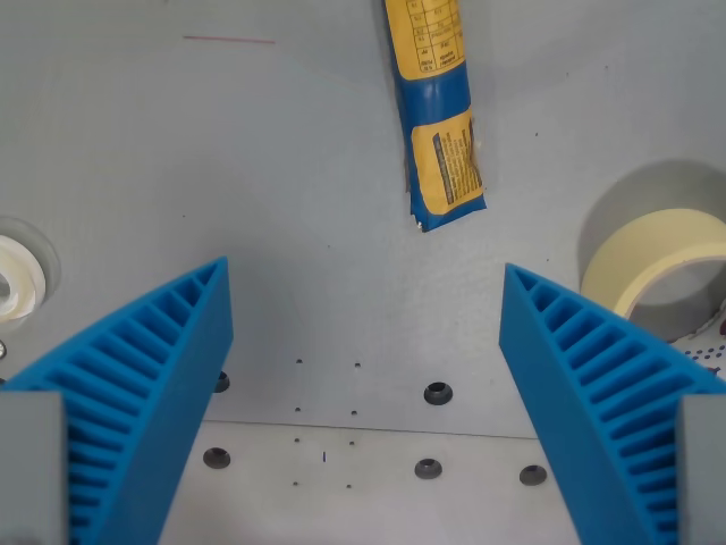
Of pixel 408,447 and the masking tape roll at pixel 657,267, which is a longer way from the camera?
pixel 408,447
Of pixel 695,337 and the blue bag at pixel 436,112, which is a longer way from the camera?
pixel 695,337
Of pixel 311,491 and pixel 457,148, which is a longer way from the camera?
pixel 311,491
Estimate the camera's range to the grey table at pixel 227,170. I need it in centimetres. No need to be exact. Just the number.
37
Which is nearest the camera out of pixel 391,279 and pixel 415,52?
pixel 415,52
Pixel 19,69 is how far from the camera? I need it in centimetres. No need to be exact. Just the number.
35
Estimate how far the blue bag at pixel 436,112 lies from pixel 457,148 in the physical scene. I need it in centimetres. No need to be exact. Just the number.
2
